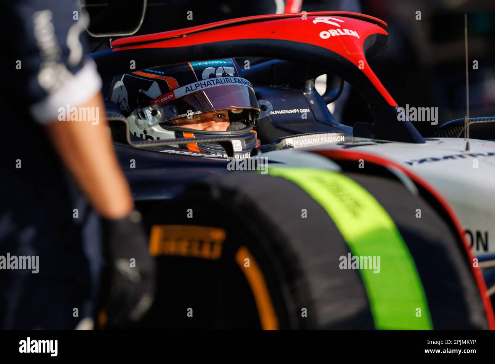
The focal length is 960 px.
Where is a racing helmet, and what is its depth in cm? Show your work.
Pixel: (190, 104)
Opposite edges: (110, 92), (258, 113)
Apparent size = √((258 − 110)² + (113 − 92)²) = 149 px
Real size ≈ 34.7 cm
Distance = focal length × real size ÷ apparent size = 960 × 34.7 ÷ 149 = 223.6 cm
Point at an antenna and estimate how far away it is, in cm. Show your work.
Pixel: (467, 90)
Opposite edges: (465, 14), (467, 150)
Apparent size = √((467 − 465)² + (150 − 14)²) = 136 px
Real size ≈ 25.5 cm
Distance = focal length × real size ÷ apparent size = 960 × 25.5 ÷ 136 = 180.0 cm
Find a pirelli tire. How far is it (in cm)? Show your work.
Pixel: (298, 260)
Opposite edges: (152, 245), (473, 280)
Apparent size = √((473 − 152)² + (280 − 245)²) = 323 px
Real size ≈ 45.0 cm
Distance = focal length × real size ÷ apparent size = 960 × 45.0 ÷ 323 = 133.7 cm
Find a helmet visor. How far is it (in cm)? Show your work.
Pixel: (201, 100)
Opposite edges: (140, 113), (253, 90)
Apparent size = √((253 − 140)² + (113 − 90)²) = 115 px
Real size ≈ 26.3 cm
Distance = focal length × real size ÷ apparent size = 960 × 26.3 ÷ 115 = 219.5 cm
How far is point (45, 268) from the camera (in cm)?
127.3
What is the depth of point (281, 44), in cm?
190.4
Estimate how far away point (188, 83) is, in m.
2.198
